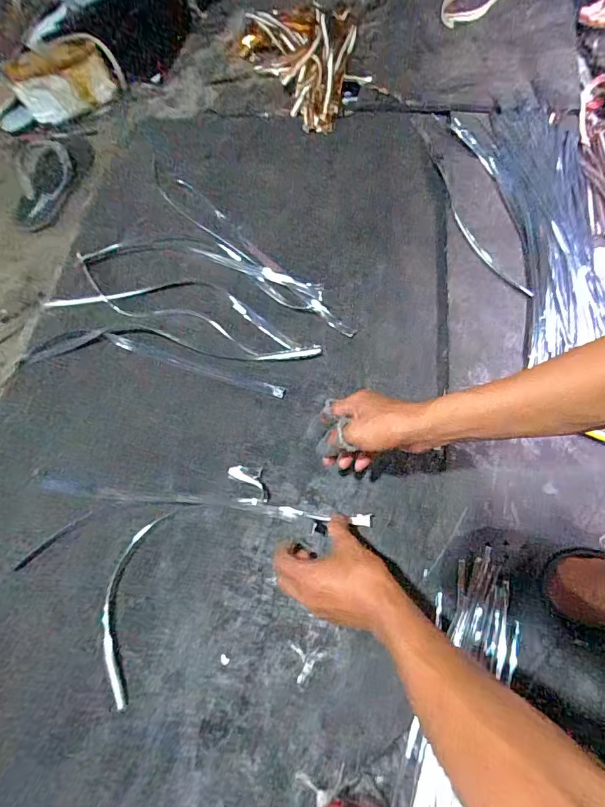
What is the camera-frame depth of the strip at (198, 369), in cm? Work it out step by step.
Edge pixels: (108, 335), (285, 395)
True span across the line of sight ≈ 28.9 cm
Apparent span = √((285 - 108)² + (395 - 335)²) = 187 px
Focal length ≈ 440 px
Depth = focal length · true span / apparent span = 440 · 28.9 / 187 = 68.0 cm
